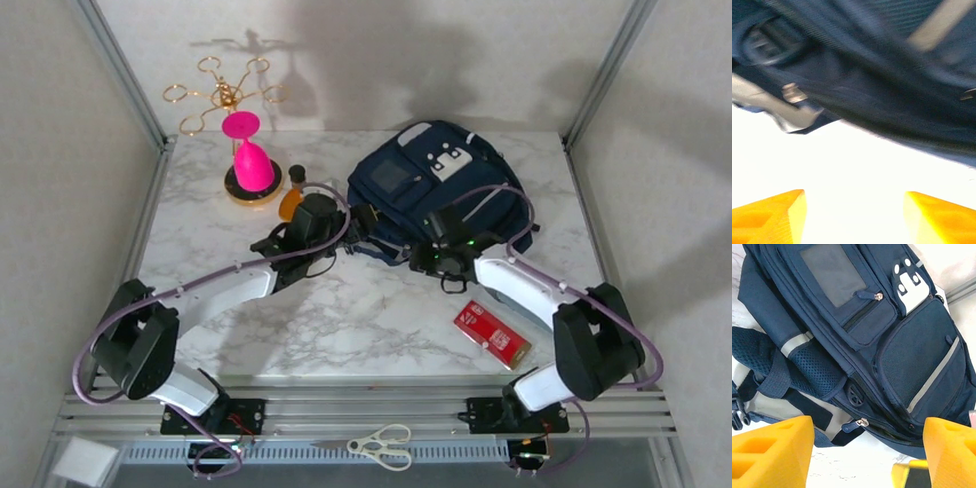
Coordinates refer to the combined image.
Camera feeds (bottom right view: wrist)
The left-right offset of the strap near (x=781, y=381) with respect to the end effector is 9 cm left.
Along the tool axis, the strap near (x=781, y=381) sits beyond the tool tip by 10 cm.
